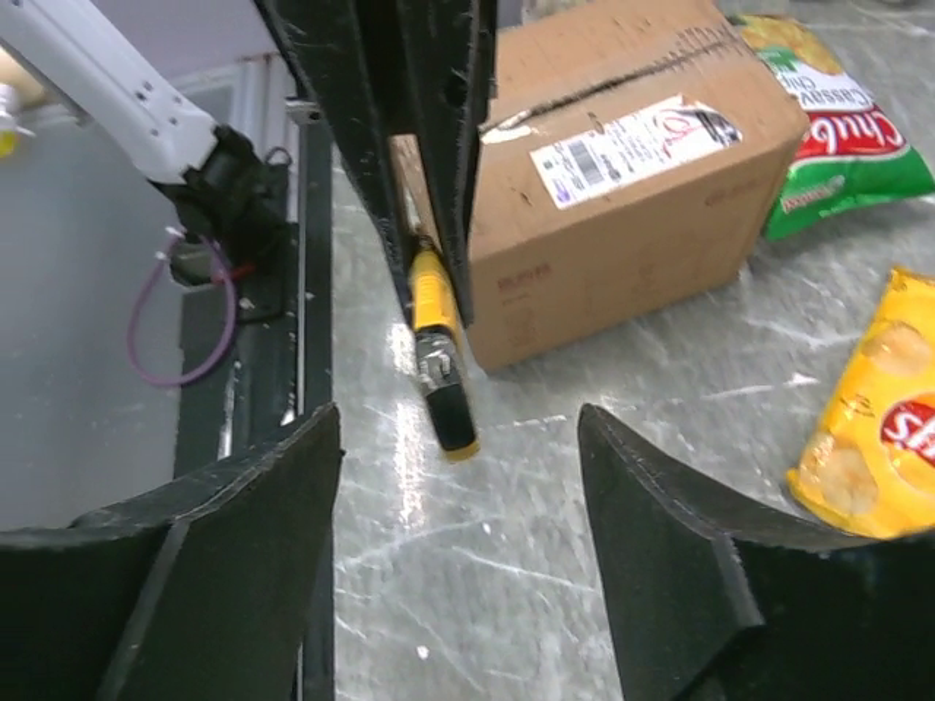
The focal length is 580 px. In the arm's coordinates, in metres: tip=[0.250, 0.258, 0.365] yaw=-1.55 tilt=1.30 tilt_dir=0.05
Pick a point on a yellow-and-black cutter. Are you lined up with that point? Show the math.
Yellow-and-black cutter: at (436, 327)
Where the gripper would land if it went straight down: (457, 418)
Offset right in the picture ≈ -0.003 m
Offset up in the picture ≈ 0.018 m
Picture right, in the arm's axes = (cos(yaw), sin(yaw)) = (cos(-1.55), sin(-1.55)) = (0.021, -1.000)
Picture up, in the arm's axes = (-sin(yaw), cos(yaw)) = (1.000, 0.021)
Move = offset right × picture right + offset up × picture up = -0.003 × (0.021, -1.000) + 0.018 × (1.000, 0.021) = (0.018, 0.003) m
Goal = tip + move = (0.250, 0.258) + (0.018, 0.003) = (0.268, 0.261) m
Distance to move = √(0.018² + 0.003²) = 0.018 m
Lined up (within 0.02 m)? 0.018 < 0.02, so yes
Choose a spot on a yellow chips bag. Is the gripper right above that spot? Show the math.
Yellow chips bag: at (865, 473)
Where the gripper would land if it went straight down: (457, 418)
Offset right in the picture ≈ 0.253 m
Offset up in the picture ≈ 0.045 m (as if seen from straight overhead; perspective puts the point's pixel below the landing spot)
Picture right, in the arm's axes = (cos(yaw), sin(yaw)) = (cos(-1.55), sin(-1.55)) = (0.021, -1.000)
Picture up, in the arm's axes = (-sin(yaw), cos(yaw)) = (1.000, 0.021)
Move = offset right × picture right + offset up × picture up = 0.253 × (0.021, -1.000) + 0.045 × (1.000, 0.021) = (0.050, -0.252) m
Goal = tip + move = (0.250, 0.258) + (0.050, -0.252) = (0.300, 0.006) m
Distance to move = √(0.050² + (-0.252)²) = 0.257 m
Lined up (within 0.02 m)? 0.257 ≥ 0.02, so no
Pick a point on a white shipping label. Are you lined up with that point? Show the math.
White shipping label: at (674, 132)
Where the gripper would land if it went straight down: (457, 418)
Offset right in the picture ≈ 0.113 m
Offset up in the picture ≈ 0.240 m
Picture right, in the arm's axes = (cos(yaw), sin(yaw)) = (cos(-1.55), sin(-1.55)) = (0.021, -1.000)
Picture up, in the arm's axes = (-sin(yaw), cos(yaw)) = (1.000, 0.021)
Move = offset right × picture right + offset up × picture up = 0.113 × (0.021, -1.000) + 0.240 × (1.000, 0.021) = (0.242, -0.108) m
Goal = tip + move = (0.250, 0.258) + (0.242, -0.108) = (0.492, 0.150) m
Distance to move = √(0.242² + (-0.108)²) = 0.265 m
Lined up (within 0.02 m)? 0.265 ≥ 0.02, so no
